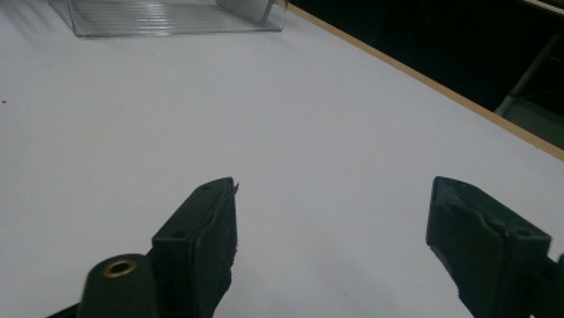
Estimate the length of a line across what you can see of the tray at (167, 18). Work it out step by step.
Physical size ≈ 25.2 cm
Edges: (61, 18), (284, 18)
Size in the image = 284 − 61 = 223 px
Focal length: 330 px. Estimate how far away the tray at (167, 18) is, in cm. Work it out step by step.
Distance = focal length × physical size ÷ size in the image = 330 × 25.2 ÷ 223 = 37.3 cm
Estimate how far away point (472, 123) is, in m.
0.372
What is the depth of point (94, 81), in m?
0.254
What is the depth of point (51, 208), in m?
0.163
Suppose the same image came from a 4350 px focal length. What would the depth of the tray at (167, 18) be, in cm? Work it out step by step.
Distance = focal length × physical size ÷ size in the image = 4350 × 25.2 ÷ 223 = 491.6 cm
